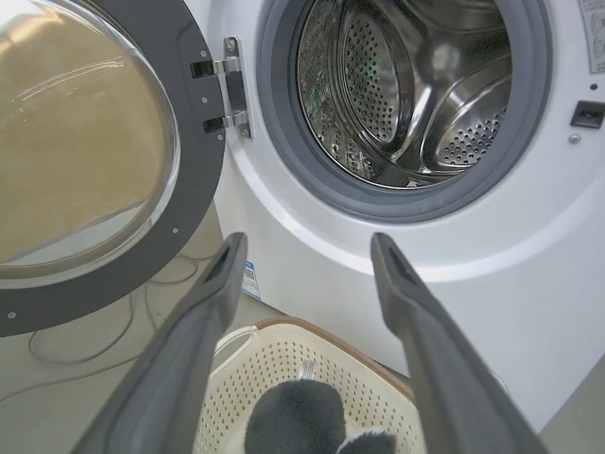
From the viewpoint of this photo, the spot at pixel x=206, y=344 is 7.5cm away.
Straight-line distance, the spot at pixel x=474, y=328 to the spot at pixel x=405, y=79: 52.4cm.
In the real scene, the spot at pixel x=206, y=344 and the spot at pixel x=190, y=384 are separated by 1.0cm, point to point.
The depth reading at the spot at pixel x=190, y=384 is 6.7cm.
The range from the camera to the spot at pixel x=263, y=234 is 56.9cm.
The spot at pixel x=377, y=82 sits 70.6cm from the camera.
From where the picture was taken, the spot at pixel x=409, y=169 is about 75.6cm away.
